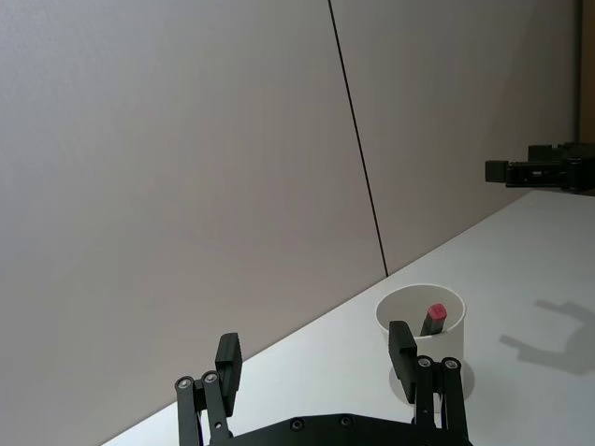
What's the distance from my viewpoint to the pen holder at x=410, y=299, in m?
around 0.39 meters

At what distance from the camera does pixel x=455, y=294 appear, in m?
around 0.35 meters

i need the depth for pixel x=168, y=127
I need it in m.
around 0.42 meters

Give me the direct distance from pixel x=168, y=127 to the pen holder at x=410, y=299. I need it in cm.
around 33 centimeters

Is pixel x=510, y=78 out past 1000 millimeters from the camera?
no

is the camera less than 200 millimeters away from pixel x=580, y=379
no

